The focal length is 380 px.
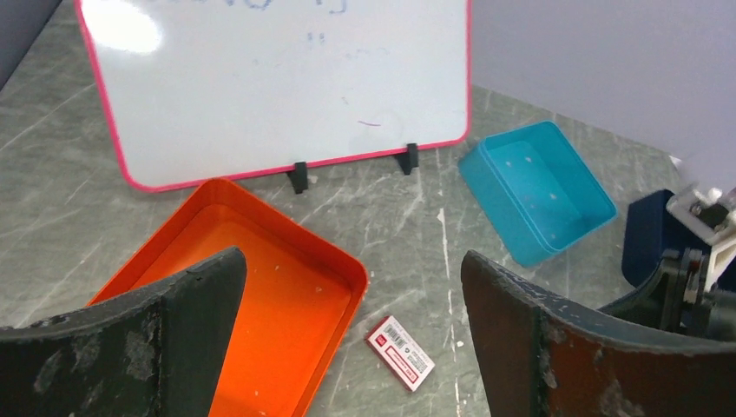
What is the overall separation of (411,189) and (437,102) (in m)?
0.118

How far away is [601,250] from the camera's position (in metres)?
0.593

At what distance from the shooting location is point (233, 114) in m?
0.384

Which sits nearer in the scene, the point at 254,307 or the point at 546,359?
the point at 546,359

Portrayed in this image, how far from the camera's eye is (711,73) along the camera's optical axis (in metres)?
0.642

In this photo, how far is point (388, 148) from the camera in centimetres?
47.2

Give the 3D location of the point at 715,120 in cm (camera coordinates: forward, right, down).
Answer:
(73.9, 69.4, -18.0)

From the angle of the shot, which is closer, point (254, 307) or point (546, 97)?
point (254, 307)

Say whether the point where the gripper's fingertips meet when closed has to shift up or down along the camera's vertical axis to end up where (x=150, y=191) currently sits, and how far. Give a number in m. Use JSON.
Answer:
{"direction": "up", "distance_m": 0.037}

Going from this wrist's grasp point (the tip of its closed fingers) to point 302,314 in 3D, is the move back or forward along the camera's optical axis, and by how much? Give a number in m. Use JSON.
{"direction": "forward", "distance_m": 0.230}

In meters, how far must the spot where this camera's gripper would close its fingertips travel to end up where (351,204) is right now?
0.314

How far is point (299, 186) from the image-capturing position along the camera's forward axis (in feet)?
1.386

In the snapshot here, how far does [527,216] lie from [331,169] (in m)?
0.258

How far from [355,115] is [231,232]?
19.3 centimetres

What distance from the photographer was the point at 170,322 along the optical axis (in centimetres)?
9.3

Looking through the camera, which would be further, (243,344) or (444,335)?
(444,335)

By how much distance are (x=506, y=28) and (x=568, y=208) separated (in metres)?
0.303

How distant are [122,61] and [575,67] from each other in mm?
666

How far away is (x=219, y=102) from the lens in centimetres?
37.6

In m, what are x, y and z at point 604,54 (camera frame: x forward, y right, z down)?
(0.617, 0.395, -0.261)

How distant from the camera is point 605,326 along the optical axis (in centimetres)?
7.5

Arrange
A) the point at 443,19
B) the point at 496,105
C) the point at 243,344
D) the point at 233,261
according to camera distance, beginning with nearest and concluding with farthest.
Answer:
the point at 233,261
the point at 243,344
the point at 443,19
the point at 496,105

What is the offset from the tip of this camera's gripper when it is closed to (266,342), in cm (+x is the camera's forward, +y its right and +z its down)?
(20.7, -9.0, 10.8)

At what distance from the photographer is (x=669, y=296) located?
0.291 meters

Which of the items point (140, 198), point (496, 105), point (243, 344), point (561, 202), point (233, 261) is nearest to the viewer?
point (233, 261)

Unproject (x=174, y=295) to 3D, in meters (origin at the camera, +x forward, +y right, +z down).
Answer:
(0.095, -0.049, 0.022)

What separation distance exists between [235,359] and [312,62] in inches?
12.21
